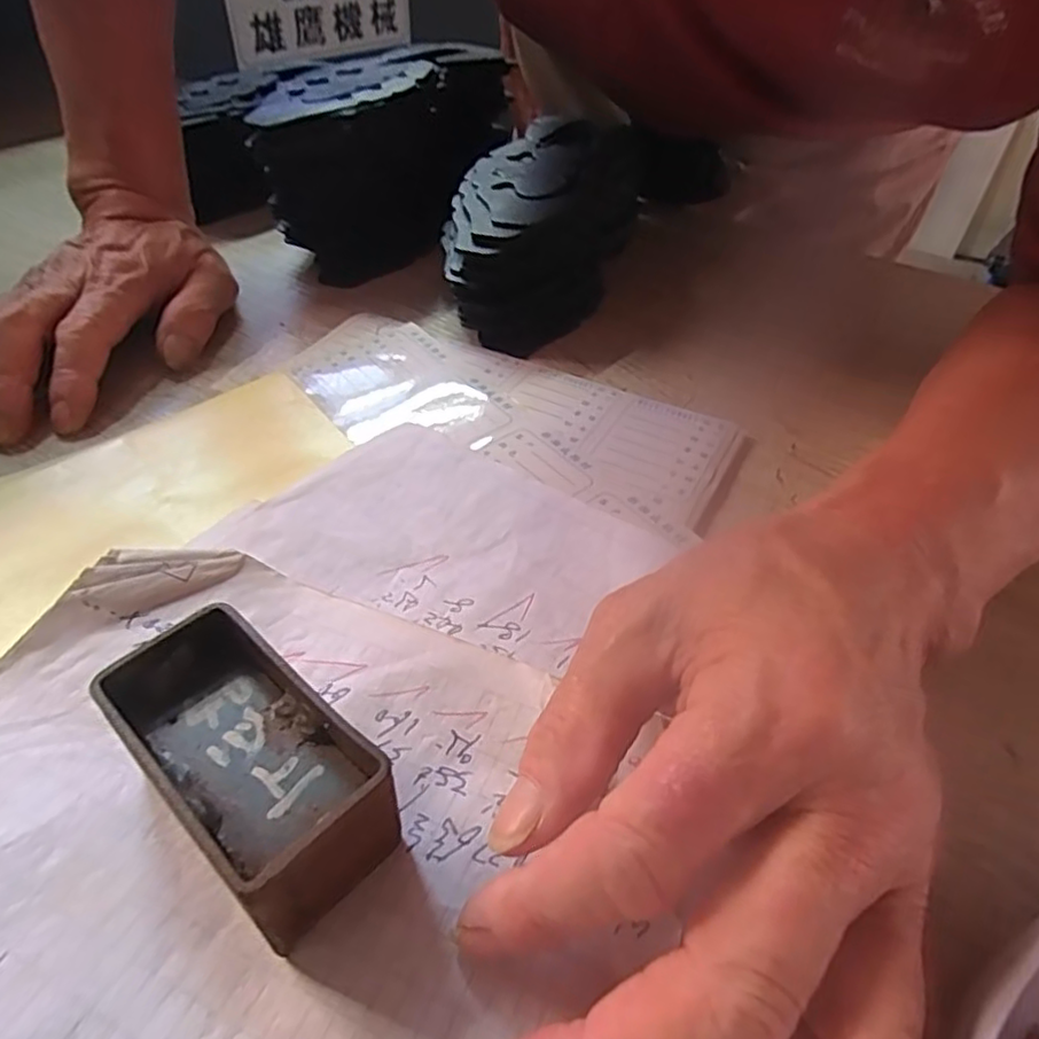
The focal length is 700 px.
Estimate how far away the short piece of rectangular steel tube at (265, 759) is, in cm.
16.4
